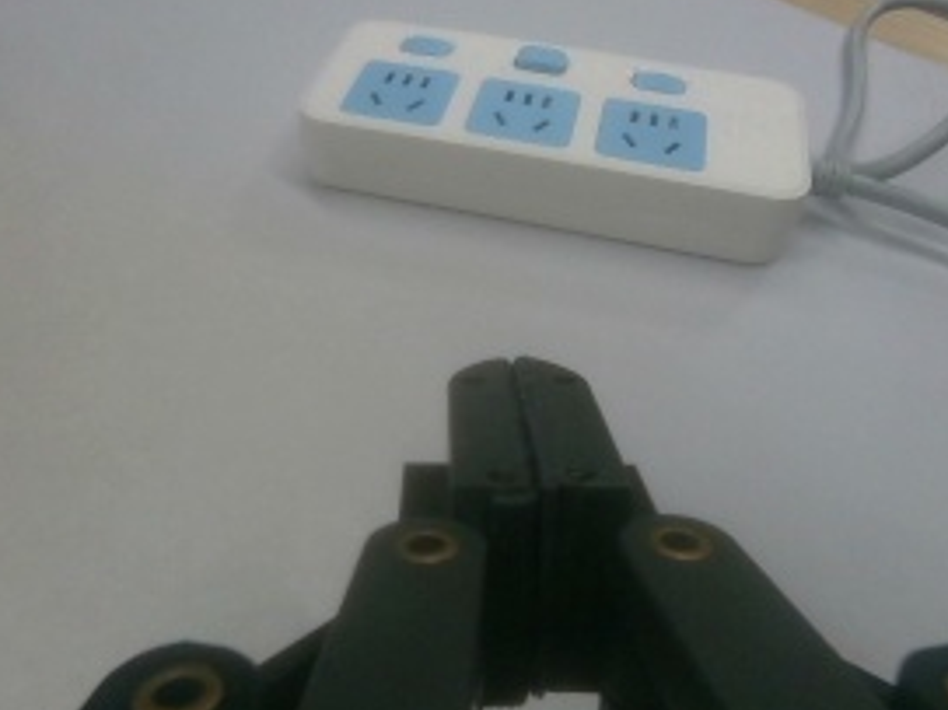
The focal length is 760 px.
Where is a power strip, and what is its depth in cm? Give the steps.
Location: (638, 152)
Edges: (312, 90), (808, 180)
Size in pixels = sqrt((808 - 312)^2 + (180 - 90)^2) = 504 px
True size ≈ 16.1 cm
Distance from the camera = focal length * true size / size in pixels = 760 * 16.1 / 504 = 24.3 cm
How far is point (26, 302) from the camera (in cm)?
23.0
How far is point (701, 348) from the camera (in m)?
0.227
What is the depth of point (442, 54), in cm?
27.0
